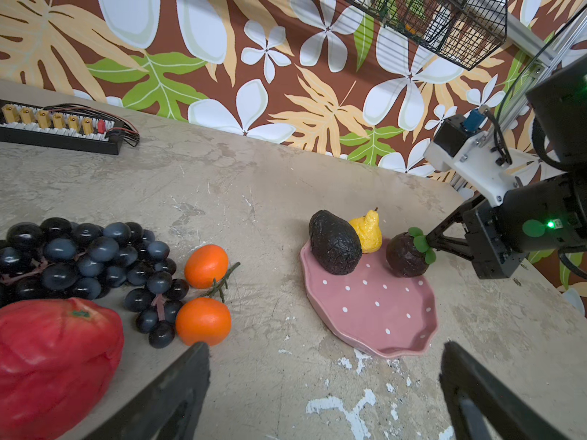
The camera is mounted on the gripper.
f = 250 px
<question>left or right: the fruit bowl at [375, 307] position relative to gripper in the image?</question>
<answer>right</answer>
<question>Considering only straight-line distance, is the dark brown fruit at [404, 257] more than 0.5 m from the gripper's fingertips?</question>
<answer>No.</answer>
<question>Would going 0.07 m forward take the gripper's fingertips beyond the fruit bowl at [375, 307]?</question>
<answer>No.</answer>
